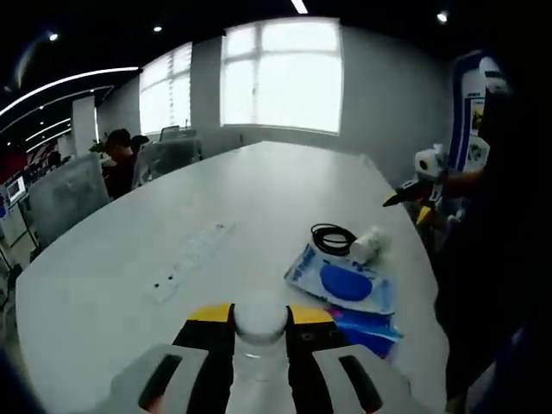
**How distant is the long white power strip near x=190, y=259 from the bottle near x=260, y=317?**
34.2 cm

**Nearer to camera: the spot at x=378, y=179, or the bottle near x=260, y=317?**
The bottle near x=260, y=317

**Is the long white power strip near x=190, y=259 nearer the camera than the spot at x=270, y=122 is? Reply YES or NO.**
YES

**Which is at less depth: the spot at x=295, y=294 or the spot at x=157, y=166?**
The spot at x=295, y=294

